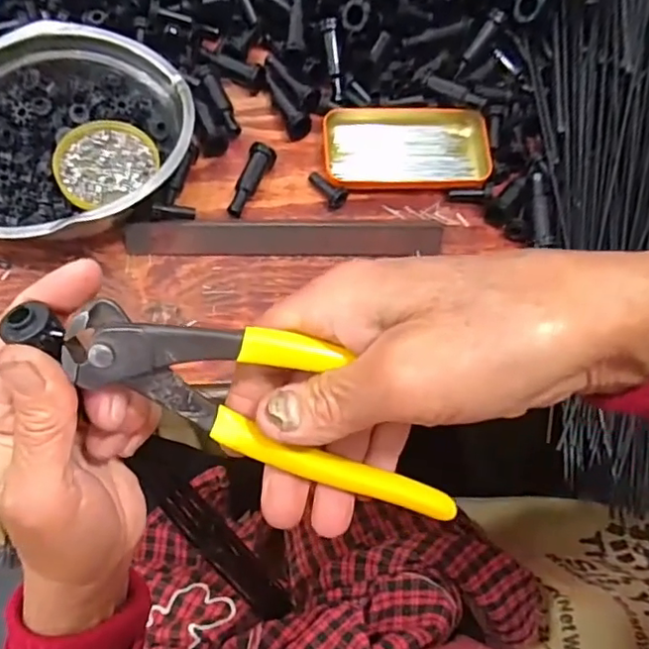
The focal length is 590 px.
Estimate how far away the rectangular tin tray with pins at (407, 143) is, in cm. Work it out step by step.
Edges: (323, 148), (489, 148)
Physical span ≈ 14.9 cm
Span in pixels = 489 − 323 = 166 px
Distance from the camera = focal length × physical span / span in pixels = 590 × 14.9 / 166 = 53.0 cm
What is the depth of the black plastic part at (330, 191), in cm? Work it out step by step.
Edges: (308, 179), (345, 203)
Physical span ≈ 3.8 cm
Span in pixels = √((345 − 308)² + (203 − 179)²) = 44 px
Distance from the camera = focal length × physical span / span in pixels = 590 × 3.8 / 44 = 51.0 cm
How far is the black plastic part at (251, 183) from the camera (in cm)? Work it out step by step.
Edges: (266, 144), (237, 218)
Physical span ≈ 6.9 cm
Span in pixels = √((266 − 237)² + (218 − 144)²) = 79 px
Distance from the camera = focal length × physical span / span in pixels = 590 × 6.9 / 79 = 51.5 cm
